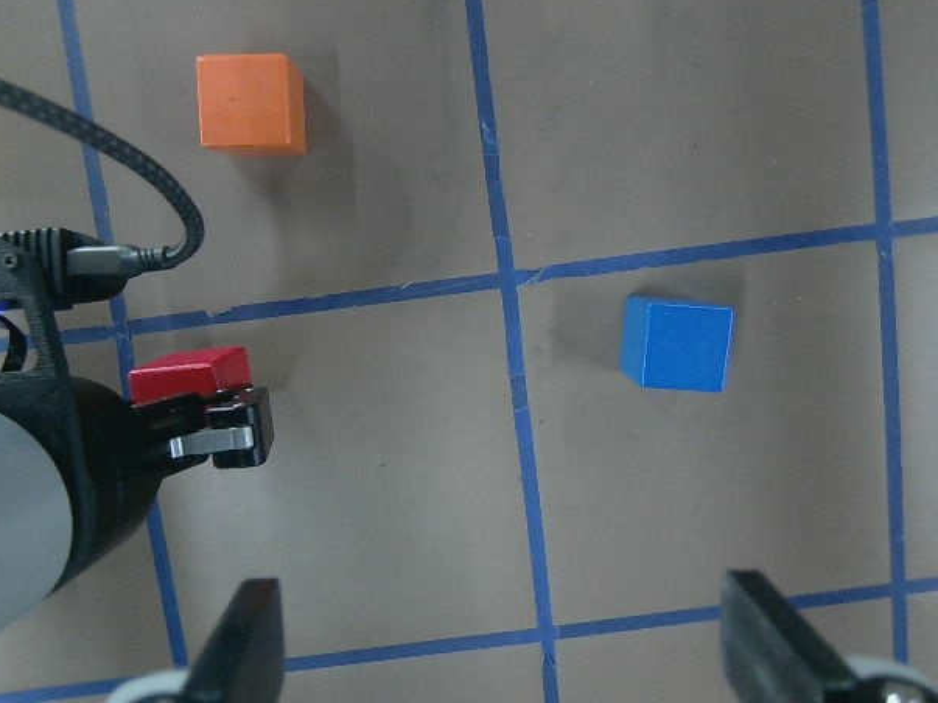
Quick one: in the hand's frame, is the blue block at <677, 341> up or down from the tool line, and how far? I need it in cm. It's 2.4 centimetres up in the gripper's frame.
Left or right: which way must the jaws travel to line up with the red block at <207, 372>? Hmm, left.
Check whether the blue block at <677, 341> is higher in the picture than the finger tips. Yep.
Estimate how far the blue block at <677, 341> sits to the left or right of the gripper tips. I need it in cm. Just about 11.8 centimetres right.
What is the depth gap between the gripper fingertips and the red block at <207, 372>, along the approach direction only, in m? I'd say 0.228 metres.
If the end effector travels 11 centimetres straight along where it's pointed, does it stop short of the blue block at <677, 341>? yep
